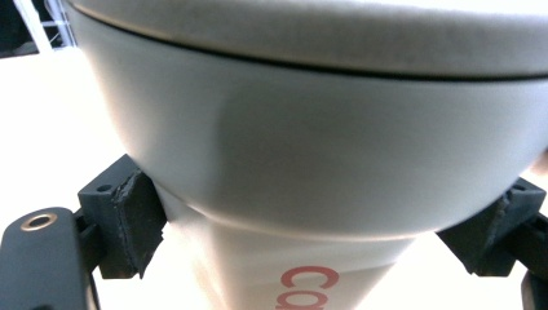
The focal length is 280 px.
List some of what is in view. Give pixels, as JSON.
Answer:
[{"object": "cup", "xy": [310, 149]}]

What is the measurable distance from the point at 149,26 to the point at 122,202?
48 millimetres

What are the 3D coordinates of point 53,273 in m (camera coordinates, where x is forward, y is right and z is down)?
(0.055, -0.043, 0.023)

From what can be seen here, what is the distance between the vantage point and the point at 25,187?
0.23 meters

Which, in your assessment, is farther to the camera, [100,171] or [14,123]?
[14,123]

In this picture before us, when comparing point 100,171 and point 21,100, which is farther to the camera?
point 21,100

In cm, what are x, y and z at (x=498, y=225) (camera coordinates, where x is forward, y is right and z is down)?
(7.3, 5.9, 1.8)

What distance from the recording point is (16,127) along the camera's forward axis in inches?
11.01

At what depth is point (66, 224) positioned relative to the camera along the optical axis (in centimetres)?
6.7

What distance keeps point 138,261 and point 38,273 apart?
2.6cm

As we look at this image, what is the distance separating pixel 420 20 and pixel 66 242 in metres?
0.08

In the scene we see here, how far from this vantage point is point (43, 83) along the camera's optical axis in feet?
1.11

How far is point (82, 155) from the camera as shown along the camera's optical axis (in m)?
0.26

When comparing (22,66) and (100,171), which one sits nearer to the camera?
(100,171)

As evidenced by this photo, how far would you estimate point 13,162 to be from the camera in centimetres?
24.8

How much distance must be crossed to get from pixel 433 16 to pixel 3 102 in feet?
1.37

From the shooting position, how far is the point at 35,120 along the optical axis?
290 millimetres

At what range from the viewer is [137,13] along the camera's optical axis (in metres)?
0.04
